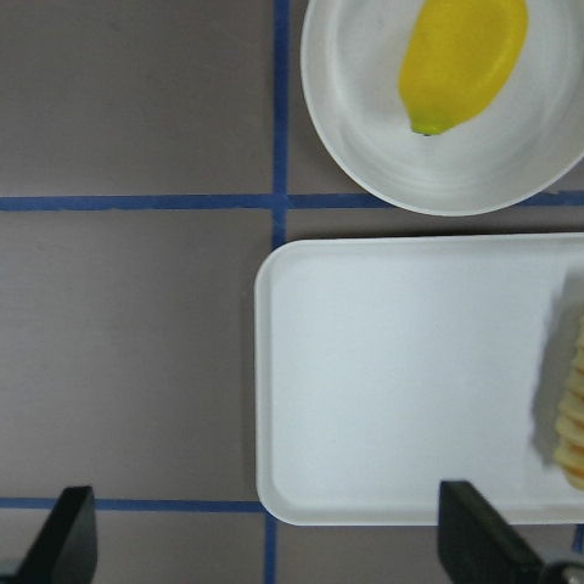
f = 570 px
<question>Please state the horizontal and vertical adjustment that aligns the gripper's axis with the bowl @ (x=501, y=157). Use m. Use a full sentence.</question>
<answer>Depth aside, aligning with the bowl needs a move of 0.173 meters to the right and 0.122 meters up.</answer>
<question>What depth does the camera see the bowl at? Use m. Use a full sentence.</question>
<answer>In camera coordinates, the bowl has a depth of 0.373 meters.</answer>
